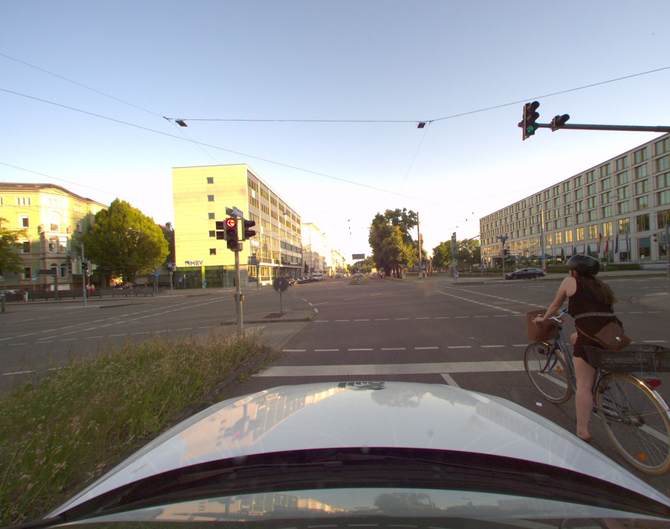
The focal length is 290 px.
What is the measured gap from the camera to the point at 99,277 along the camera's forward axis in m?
55.7

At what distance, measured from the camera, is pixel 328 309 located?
12970 mm

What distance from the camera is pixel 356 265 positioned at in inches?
1819

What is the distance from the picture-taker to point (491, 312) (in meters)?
10.3

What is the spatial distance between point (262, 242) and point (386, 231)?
2805cm

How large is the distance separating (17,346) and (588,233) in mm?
87153

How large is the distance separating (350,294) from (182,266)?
45.6m

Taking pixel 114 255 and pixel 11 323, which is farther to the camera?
pixel 114 255

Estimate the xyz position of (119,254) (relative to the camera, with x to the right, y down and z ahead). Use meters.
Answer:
(-33.49, -1.49, 48.28)

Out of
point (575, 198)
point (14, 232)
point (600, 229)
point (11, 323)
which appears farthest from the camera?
point (575, 198)

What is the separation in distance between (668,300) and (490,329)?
35.8 ft

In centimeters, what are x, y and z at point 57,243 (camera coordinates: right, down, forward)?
(-4256, -318, 4841)

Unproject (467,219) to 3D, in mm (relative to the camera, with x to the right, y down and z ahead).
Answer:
(10780, -3569, 22430)

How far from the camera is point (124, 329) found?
11.5 meters

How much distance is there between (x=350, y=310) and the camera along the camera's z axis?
12245mm

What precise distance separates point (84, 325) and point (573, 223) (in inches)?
3514

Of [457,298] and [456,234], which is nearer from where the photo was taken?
[457,298]

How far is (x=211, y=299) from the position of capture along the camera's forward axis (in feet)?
80.2

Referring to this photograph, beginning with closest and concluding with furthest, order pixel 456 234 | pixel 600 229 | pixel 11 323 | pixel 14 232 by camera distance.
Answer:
1. pixel 11 323
2. pixel 456 234
3. pixel 14 232
4. pixel 600 229

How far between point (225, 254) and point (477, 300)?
162 feet

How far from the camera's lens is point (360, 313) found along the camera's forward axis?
11452 mm

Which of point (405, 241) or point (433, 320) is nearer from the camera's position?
point (433, 320)

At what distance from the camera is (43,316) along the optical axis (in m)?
18.2
